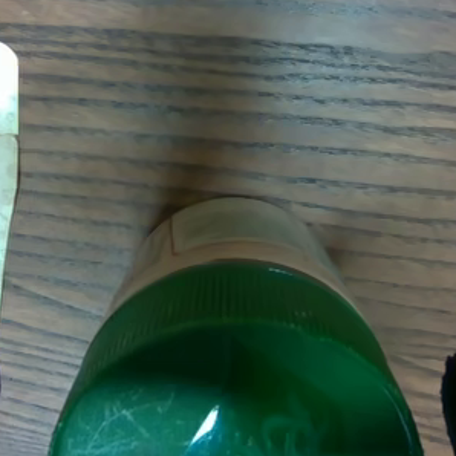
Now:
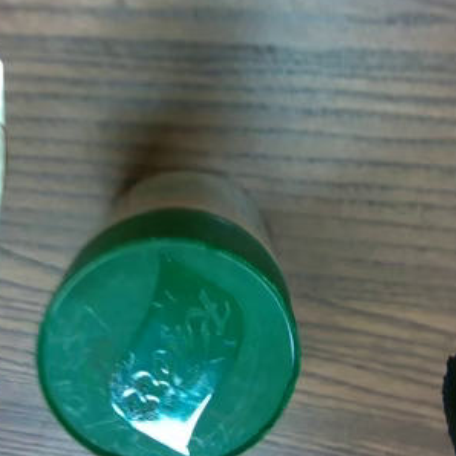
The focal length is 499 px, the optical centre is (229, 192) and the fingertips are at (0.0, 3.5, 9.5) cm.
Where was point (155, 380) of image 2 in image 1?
out of view
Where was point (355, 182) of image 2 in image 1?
[445, 218]
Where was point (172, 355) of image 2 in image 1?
out of view
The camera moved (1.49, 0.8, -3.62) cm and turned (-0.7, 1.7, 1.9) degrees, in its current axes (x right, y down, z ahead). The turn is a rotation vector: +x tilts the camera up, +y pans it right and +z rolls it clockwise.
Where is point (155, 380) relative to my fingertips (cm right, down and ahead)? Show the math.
In image 1: out of view, so can't triangulate
Estimated depth ~ 11.5 cm
Right of the camera = (x - centre x) * depth / focal length = (155 - 229) * 11.5 / 499 = -1.7 cm
Down from the camera = (y - centre y) * depth / focal length = (380 - 192) * 11.5 / 499 = 4.3 cm
Offset = (right, down, depth) - fingertips = (-1.7, 4.3, 11.5) - (0.0, 3.5, 9.5) = (-1.7, 0.8, 2.0) cm
Would the fingertips close on that exact spot? maybe
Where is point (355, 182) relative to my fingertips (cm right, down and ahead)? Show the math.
In image 1: (445, 218)
Lens distortion: small
Corrected for the turn = (445, 218) rotated by (0.7, -1.7, -1.9) degrees = (428, 205)
Parallax in x = 428 - 355 = 73 px
Pixels from centre = 428 - 229 = 199 px
Depth = (focal length * move right - pixels from centre * move ahead) / parallax = (499 * 1.49 - 199 * (-3.62)) / 73 = (743.51 - (-720.38)) / 73 = 1463.89 / 73 = 20.1 cm
Right of the camera = (x - centre x) * depth / focal length = (355 - 229) * 20.1 / 499 = 5.1 cm
Down from the camera = (y - centre y) * depth / focal length = (182 - 192) * 20.1 / 499 = -0.4 cm
Offset = (right, down, depth) - fingertips = (5.1, -0.4, 20.1) - (0.0, 3.5, 9.5) = (5.1, -3.9, 10.6) cm
Would the fingertips close on that exact spot? no
